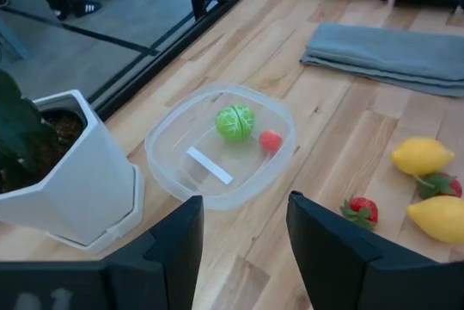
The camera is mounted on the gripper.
Which way must the strawberry at x=358, y=209 move to reach the white pot at x=82, y=205, left or right?
=> left
Assuming the pink ball stays put, should the white pot at x=82, y=205 be carried down or up in the picture to reach it?
=> up
Tell me which way the produce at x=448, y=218 should move sideways to be centred in the frame.
=> left
For a robot that picked up the pink ball, which way would it carry it to reach the strawberry at x=358, y=209, left or right in the frame?
=> right
Moving the strawberry at x=358, y=209 toward the pink ball: up or down, as seen in the picture?
=> up
